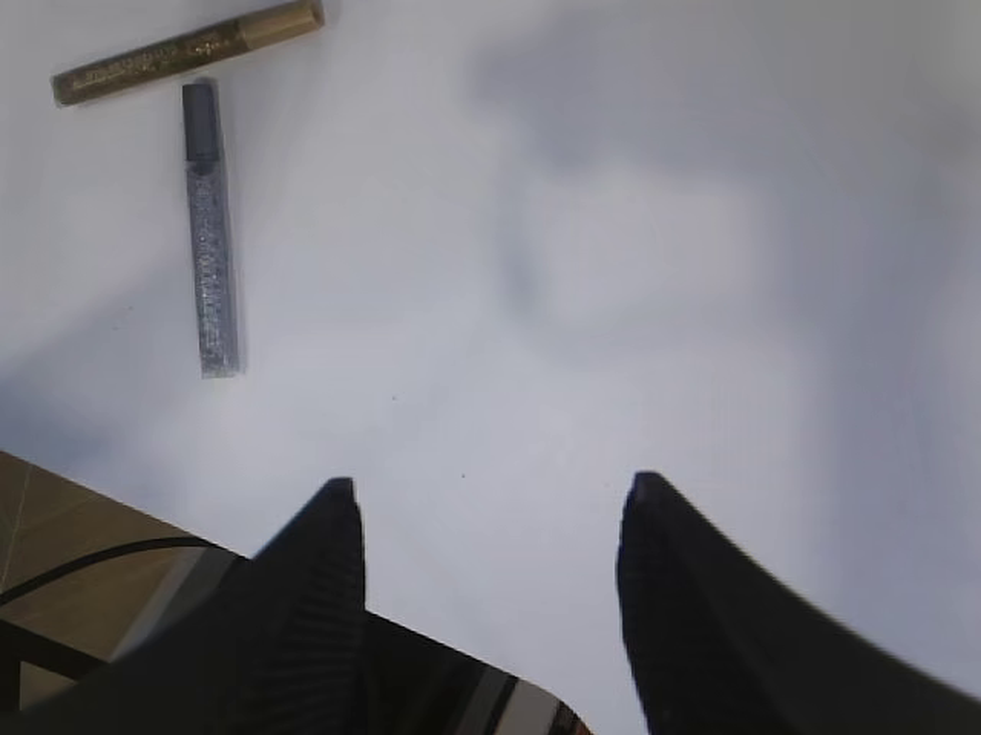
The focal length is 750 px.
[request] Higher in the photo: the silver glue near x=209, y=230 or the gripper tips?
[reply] The silver glue near x=209, y=230.
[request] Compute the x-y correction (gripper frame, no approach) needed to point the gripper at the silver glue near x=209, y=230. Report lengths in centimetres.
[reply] 12.0 centimetres to the left / 2.3 centimetres down.
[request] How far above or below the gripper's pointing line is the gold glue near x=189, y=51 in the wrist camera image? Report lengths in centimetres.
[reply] 5.1 centimetres up.
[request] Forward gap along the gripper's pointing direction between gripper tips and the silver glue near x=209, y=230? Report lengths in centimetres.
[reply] 23.3 centimetres.
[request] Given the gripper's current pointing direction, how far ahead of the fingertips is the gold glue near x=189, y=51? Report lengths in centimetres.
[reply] 25.5 centimetres.
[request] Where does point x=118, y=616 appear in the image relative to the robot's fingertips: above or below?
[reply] Below.
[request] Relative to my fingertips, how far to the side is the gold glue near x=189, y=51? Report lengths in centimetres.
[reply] 12.4 centimetres to the left.
